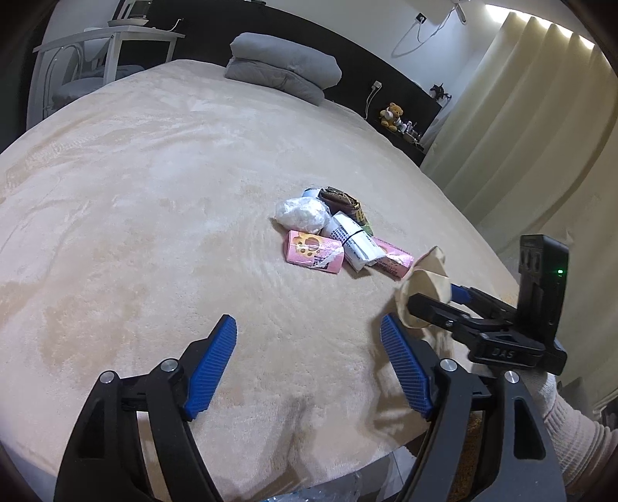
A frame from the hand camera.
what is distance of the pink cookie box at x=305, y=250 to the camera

Approx. 9.9 inches.

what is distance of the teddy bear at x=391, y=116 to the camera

Approx. 69.2 inches.

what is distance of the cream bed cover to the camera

Approx. 6.9 inches.

